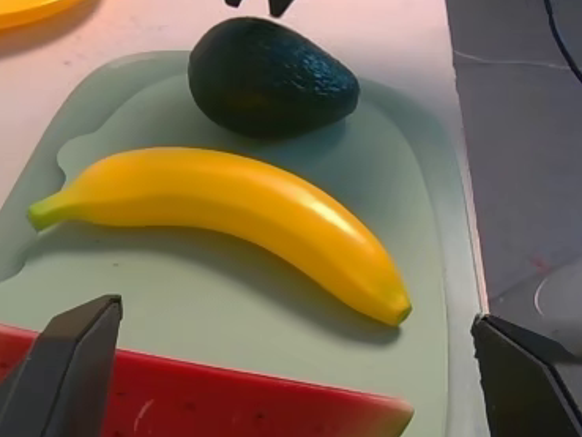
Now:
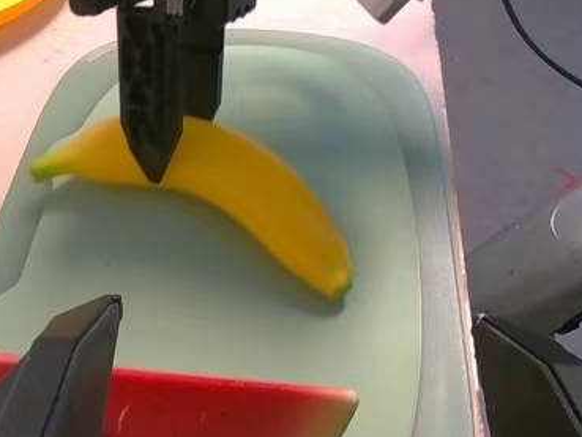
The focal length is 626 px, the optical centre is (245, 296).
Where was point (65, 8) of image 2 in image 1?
[91, 18]
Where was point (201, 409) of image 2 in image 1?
[237, 409]
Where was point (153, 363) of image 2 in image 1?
hidden
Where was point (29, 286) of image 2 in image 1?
[29, 280]
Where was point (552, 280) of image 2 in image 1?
hidden
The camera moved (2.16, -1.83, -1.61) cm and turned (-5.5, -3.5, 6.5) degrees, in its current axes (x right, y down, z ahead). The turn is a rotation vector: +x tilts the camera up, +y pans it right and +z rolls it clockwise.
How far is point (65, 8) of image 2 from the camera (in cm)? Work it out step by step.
In image 1: (91, 18)
Lens distortion: small
With the camera's turn undone = (91, 18) rotated by (5.5, 3.5, -6.5) degrees = (90, -34)
Parallax in y = -34 - 8 = -42 px
Pixels from centre = -34 - 296 = -330 px
Depth = (focal length * move down - pixels from centre * move ahead) / parallax = (626 * (-1.83) - (-330) * (-1.61)) / (-42) = (-1145.58 - 531.3) / (-42) = -1676.88 / (-42) = 39.9 cm
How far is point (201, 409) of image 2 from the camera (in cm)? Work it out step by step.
In image 1: (237, 409)
Lens distortion: small
With the camera's turn undone = (237, 409) rotated by (5.5, 3.5, -6.5) degrees = (284, 346)
Parallax in x = 284 - 201 = 83 px
Pixels from centre = 284 - 245 = 39 px
Depth = (focal length * move right - pixels from centre * move ahead) / parallax = (626 * 2.16 - 39 * (-1.61)) / 83 = (1352.16 - (-62.79)) / 83 = 1414.95 / 83 = 17.0 cm
